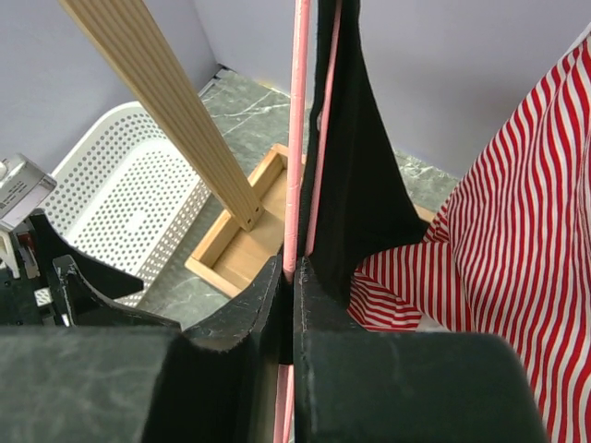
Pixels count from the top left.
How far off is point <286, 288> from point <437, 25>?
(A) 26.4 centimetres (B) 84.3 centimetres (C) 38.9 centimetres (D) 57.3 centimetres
(C)
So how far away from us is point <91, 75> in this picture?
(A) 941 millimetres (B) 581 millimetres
(B)
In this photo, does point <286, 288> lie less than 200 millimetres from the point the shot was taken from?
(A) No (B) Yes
(B)
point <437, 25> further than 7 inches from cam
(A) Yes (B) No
(A)
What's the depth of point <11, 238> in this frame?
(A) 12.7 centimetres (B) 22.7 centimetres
(B)
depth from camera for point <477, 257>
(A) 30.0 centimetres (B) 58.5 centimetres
(A)
